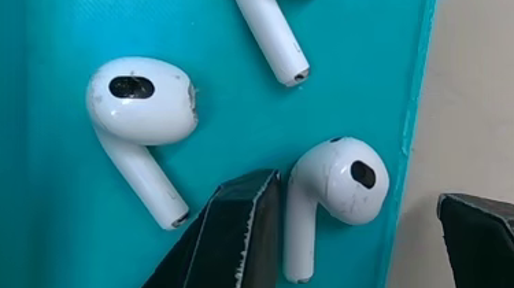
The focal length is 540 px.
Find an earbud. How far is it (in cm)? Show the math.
Location: (140, 98)
Endpoints: (141, 58), (141, 200)
Size in pixels = 200 - 58 = 142 px
Actual size ≈ 2.5 cm
Depth = focal length × actual size / size in pixels = 540 × 2.5 / 142 = 9.5 cm
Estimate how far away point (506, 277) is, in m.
0.075
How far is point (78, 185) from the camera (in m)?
0.100
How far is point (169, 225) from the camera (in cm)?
9.9
